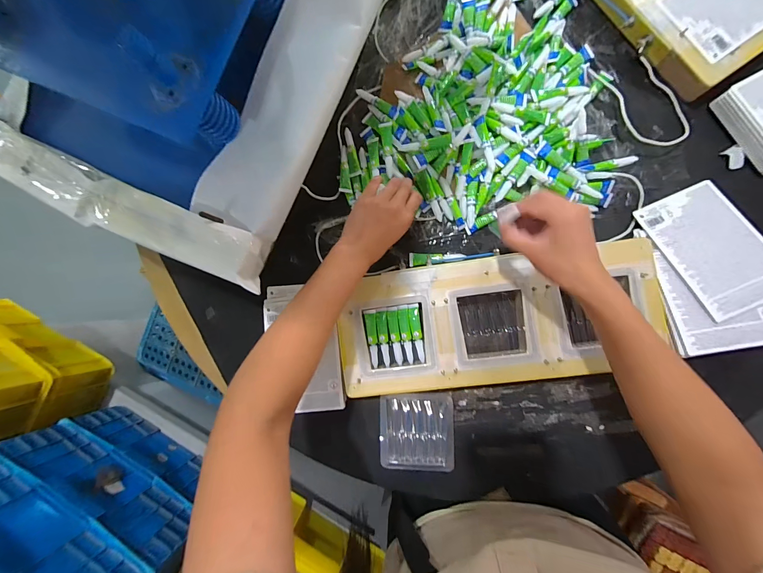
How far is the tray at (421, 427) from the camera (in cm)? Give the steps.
Endpoints: (418, 393), (418, 470)
Physical size ≈ 11.2 cm
Apparent size = 470 - 393 = 77 px
Focal length ≈ 320 px
Depth = focal length * physical size / apparent size = 320 * 11.2 / 77 = 46.5 cm
